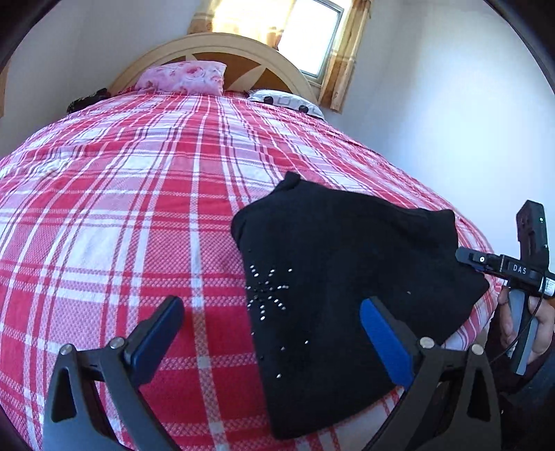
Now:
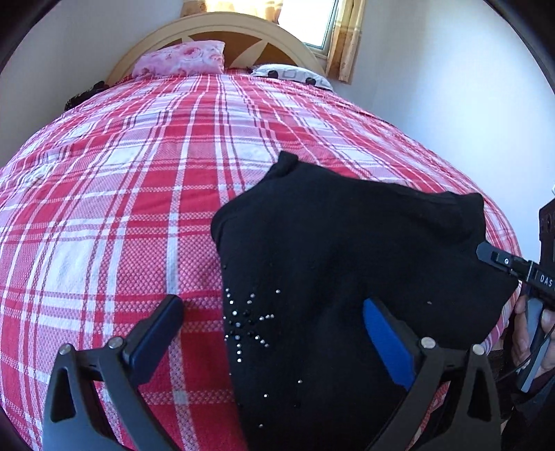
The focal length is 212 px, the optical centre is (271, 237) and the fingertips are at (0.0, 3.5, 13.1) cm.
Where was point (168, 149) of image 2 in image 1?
[181, 162]
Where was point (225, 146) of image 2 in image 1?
[231, 166]
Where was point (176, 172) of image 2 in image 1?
[191, 182]
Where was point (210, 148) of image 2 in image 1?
[218, 166]
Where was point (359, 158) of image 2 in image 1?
[346, 183]
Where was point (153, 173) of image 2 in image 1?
[170, 181]
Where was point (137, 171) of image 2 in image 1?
[156, 177]
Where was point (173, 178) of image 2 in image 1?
[189, 187]
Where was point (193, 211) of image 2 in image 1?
[210, 214]
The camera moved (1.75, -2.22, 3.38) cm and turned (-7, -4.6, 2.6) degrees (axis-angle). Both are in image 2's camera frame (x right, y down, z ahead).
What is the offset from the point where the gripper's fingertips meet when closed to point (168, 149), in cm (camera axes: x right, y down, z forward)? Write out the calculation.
In image 1: (181, 162)
Lens distortion: too large to triangulate
Depth by eye ≈ 22.0 cm
Right of the camera ≈ -12.5 cm
Down from the camera ≈ -10.8 cm
From the fingertips = (right, down, depth) - fingertips = (-12.5, -10.8, 22.0) - (0.0, 3.5, 13.1) = (-12.5, -14.3, 8.9) cm
Would the fingertips close on that exact spot? no
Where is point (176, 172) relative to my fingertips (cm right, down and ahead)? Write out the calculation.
In image 1: (191, 182)
Lens distortion: too large to triangulate
Depth by eye ≈ 19.0 cm
Right of the camera ≈ -9.4 cm
Down from the camera ≈ -6.5 cm
From the fingertips = (right, down, depth) - fingertips = (-9.4, -6.5, 19.0) - (0.0, 3.5, 13.1) = (-9.4, -10.0, 5.9) cm
Would the fingertips close on that exact spot? no
